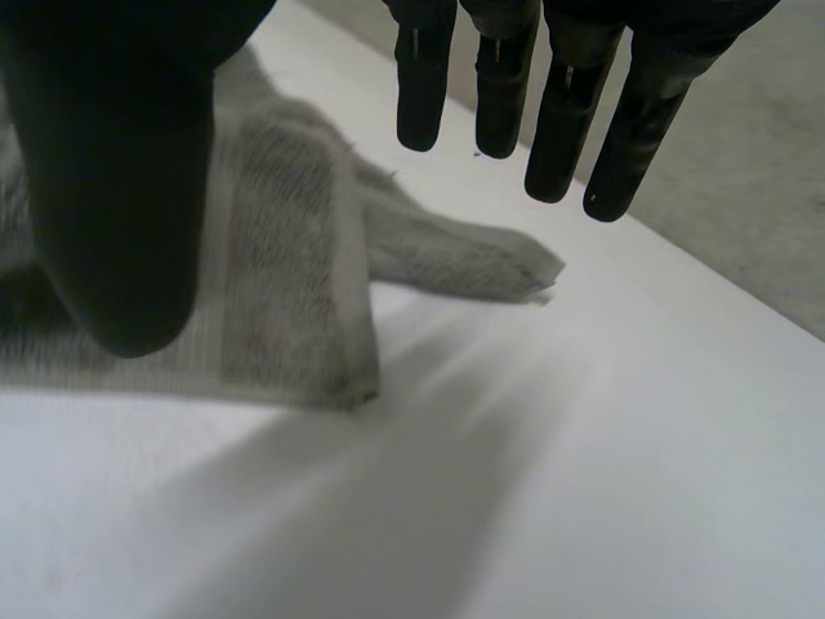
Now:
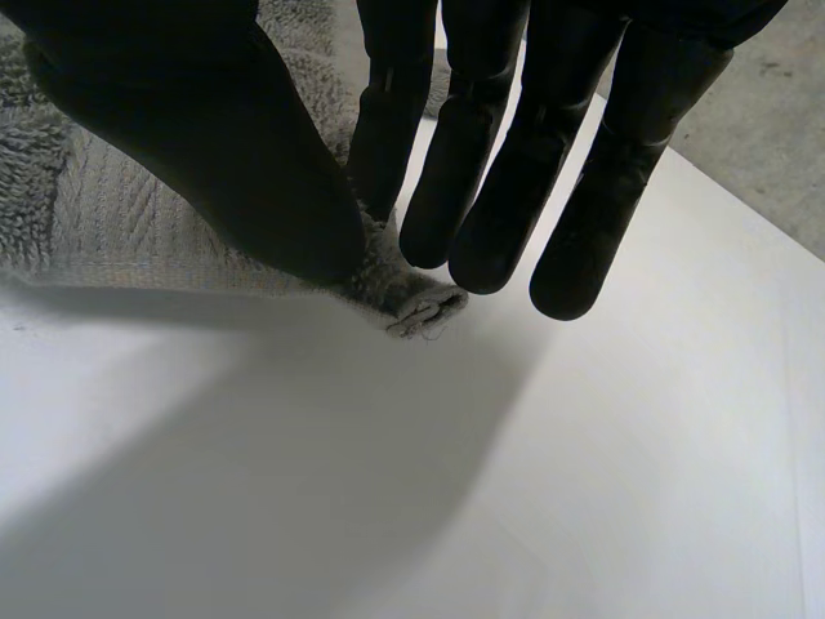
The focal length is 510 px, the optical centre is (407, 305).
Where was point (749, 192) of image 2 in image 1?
[817, 324]
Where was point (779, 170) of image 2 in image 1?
out of view
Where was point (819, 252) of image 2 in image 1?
out of view
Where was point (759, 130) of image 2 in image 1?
[821, 265]
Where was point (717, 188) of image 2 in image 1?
[781, 322]
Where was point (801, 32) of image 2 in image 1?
out of view
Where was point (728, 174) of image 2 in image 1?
[792, 306]
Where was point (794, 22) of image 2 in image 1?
out of view
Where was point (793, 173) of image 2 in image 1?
out of view
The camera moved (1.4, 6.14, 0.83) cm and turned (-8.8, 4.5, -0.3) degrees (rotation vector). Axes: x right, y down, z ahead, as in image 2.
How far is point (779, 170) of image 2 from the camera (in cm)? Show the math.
Same point in image 1: out of view, so can't triangulate
Depth by eye ~ 51.6 cm
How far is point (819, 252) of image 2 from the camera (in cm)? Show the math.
Same point in image 1: out of view, so can't triangulate
Depth by eye ~ 52.6 cm
